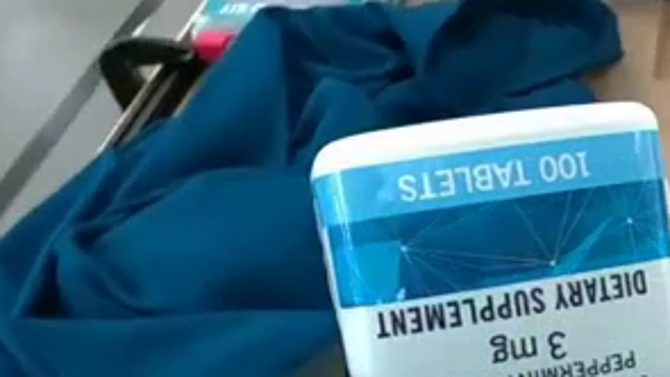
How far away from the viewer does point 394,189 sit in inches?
3.69

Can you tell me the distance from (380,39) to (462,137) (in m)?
0.414

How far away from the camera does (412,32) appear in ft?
1.563

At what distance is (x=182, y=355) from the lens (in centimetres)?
33.6

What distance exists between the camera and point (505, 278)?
0.297 ft

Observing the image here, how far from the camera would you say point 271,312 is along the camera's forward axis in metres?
0.344

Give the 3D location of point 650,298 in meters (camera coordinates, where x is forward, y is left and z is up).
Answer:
(0.090, -0.041, -0.014)

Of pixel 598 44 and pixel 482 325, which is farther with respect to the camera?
pixel 598 44

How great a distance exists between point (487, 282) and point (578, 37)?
479mm

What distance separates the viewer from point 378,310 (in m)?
0.093

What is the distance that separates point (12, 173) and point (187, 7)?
2.342 ft

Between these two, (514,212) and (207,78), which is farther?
(207,78)

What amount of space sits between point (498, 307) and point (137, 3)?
251.1cm

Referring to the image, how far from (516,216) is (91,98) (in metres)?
2.195

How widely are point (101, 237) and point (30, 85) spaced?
6.743ft

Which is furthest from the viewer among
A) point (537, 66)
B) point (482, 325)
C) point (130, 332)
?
point (537, 66)

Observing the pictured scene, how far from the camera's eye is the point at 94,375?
0.345 meters

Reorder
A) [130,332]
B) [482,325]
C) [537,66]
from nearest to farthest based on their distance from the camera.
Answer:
1. [482,325]
2. [130,332]
3. [537,66]

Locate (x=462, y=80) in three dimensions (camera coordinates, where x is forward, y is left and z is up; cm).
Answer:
(47.9, -8.4, 7.0)

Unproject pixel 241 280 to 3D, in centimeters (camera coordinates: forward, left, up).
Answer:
(35.6, 4.2, -4.4)

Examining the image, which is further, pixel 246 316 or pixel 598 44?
pixel 598 44

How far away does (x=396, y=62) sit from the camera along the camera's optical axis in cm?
48.7

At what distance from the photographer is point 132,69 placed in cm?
63.3
